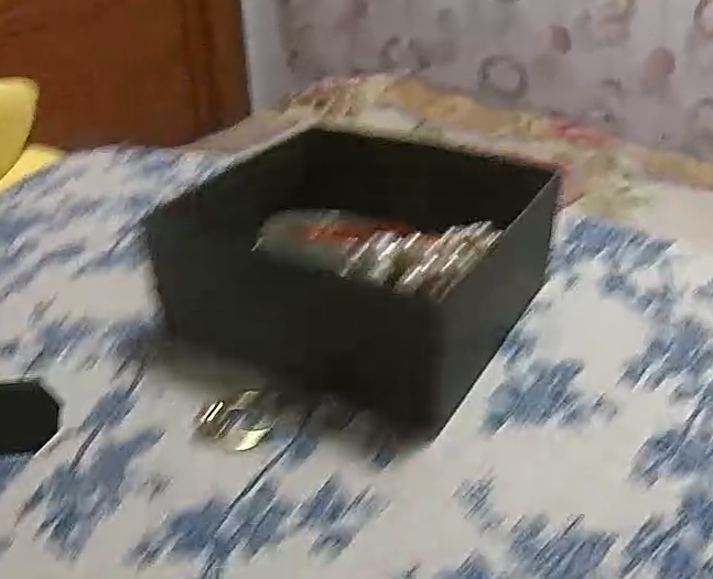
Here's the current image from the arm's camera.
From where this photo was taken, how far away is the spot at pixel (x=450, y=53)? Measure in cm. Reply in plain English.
The depth of the spot at pixel (x=450, y=53) is 210.0 cm.
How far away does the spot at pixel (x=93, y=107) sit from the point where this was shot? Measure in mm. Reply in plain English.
Along the camera's viewing axis, the spot at pixel (x=93, y=107) is 1127 mm out.
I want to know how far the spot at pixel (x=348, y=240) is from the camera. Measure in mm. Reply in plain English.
The camera sees the spot at pixel (x=348, y=240) at a depth of 323 mm.
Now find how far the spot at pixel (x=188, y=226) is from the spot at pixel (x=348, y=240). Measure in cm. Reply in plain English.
Straight-line distance, the spot at pixel (x=348, y=240) to the spot at pixel (x=188, y=226): 8.0 cm.
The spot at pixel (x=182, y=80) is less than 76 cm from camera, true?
no
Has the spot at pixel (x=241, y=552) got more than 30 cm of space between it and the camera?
no
